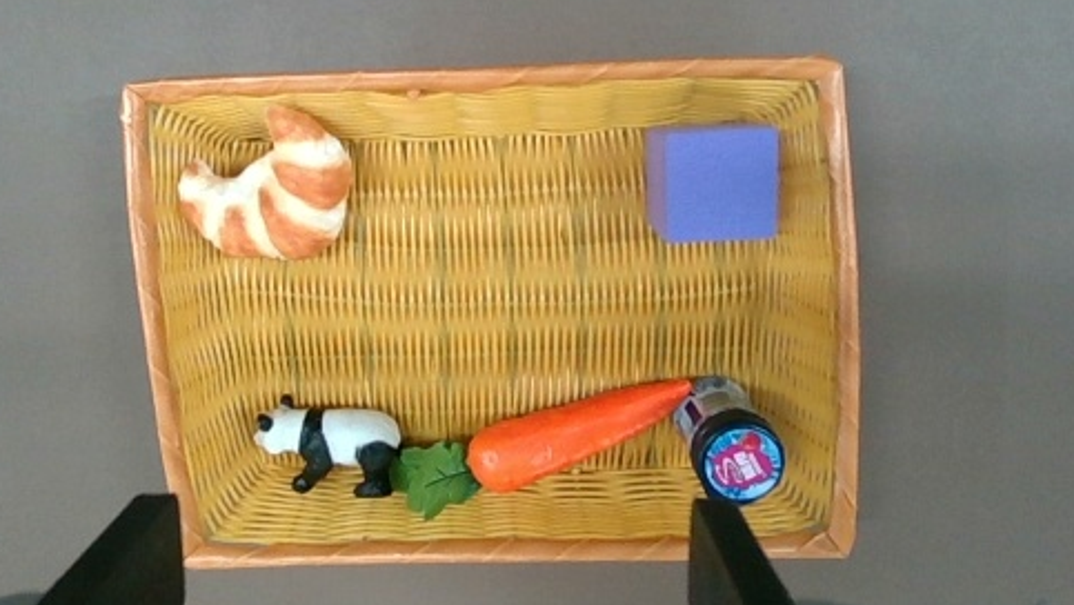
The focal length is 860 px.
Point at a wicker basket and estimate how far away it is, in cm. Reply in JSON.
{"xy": [499, 281], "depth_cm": 54.0}
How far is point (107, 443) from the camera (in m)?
0.565
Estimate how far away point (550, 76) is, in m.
0.471
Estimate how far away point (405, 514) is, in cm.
52.2
